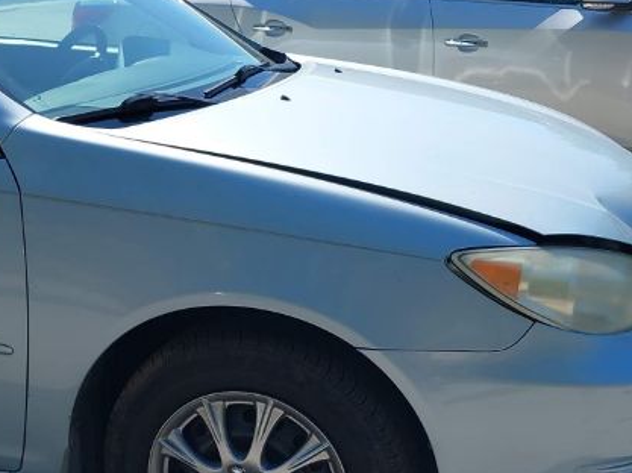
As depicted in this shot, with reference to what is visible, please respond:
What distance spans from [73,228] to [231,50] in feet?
4.39

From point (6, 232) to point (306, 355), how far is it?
0.77 meters

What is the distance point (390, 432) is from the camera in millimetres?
2524

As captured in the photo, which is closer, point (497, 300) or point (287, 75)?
point (497, 300)

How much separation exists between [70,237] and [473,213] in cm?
95

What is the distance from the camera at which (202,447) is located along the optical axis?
2.68 metres

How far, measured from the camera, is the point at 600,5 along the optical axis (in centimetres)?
648

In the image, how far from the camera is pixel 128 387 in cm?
268

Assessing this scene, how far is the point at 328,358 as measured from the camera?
99.7 inches

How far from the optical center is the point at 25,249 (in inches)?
103

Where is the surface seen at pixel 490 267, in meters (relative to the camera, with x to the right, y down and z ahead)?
(0.39, 0.07, 2.47)

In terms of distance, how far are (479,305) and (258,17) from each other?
4.71 meters

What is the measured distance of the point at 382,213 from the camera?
2.50 metres

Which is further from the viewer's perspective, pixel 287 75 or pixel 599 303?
pixel 287 75

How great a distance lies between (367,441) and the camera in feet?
8.26

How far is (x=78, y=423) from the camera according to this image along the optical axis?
274 centimetres

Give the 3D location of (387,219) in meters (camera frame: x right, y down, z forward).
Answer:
(0.16, -0.04, 2.49)

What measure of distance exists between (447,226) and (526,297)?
0.79 ft

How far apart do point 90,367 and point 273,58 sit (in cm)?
161

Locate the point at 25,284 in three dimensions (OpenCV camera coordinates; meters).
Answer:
(-0.69, 0.11, 2.63)
